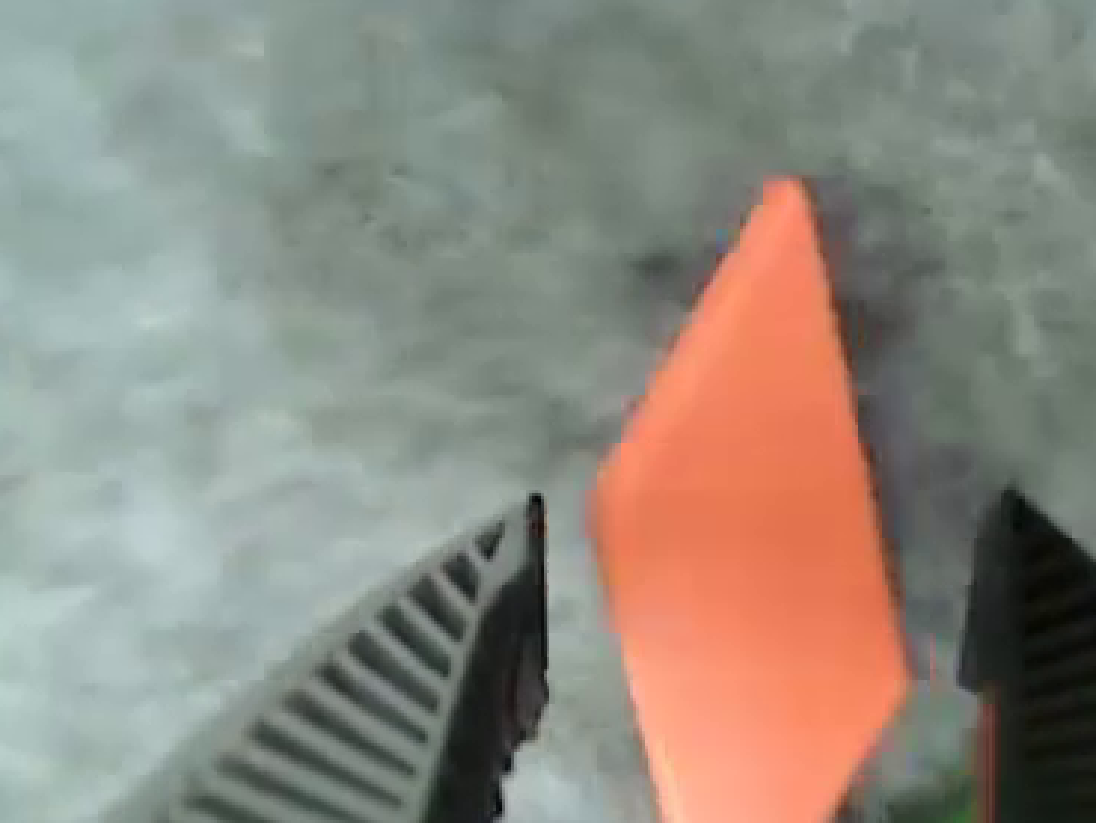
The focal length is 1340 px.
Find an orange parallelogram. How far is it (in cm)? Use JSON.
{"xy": [749, 557], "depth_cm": 11.3}
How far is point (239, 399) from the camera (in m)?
0.13
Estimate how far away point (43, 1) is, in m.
0.12
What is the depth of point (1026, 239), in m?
0.12
